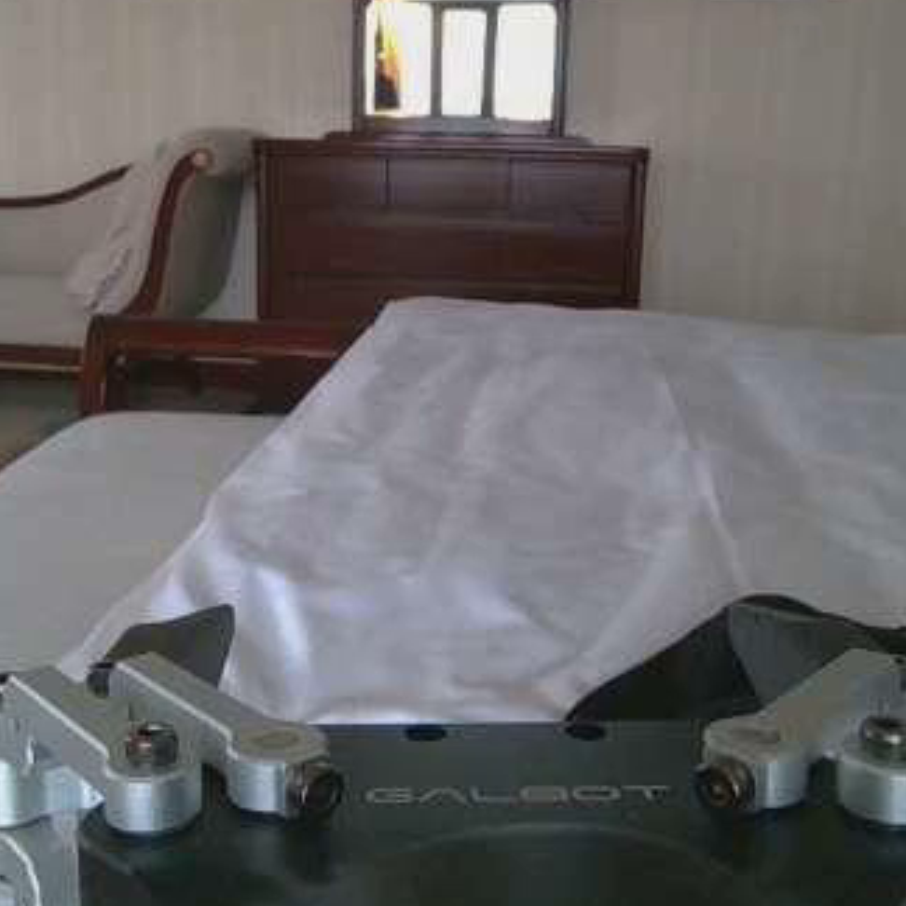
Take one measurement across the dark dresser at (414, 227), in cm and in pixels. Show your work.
Real size ≈ 111.7 cm
Endpoints: (261, 227), (641, 227)
Size in pixels = 641 − 261 = 380 px
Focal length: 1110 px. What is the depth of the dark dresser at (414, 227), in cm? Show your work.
Depth = focal length × real size ÷ size in pixels = 1110 × 111.7 ÷ 380 = 326.3 cm
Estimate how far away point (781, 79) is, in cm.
350.2
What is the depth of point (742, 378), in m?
1.321
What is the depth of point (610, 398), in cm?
119.9
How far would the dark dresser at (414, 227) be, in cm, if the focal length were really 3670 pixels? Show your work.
Depth = focal length × real size ÷ size in pixels = 3670 × 111.7 ÷ 380 = 1078.8 cm
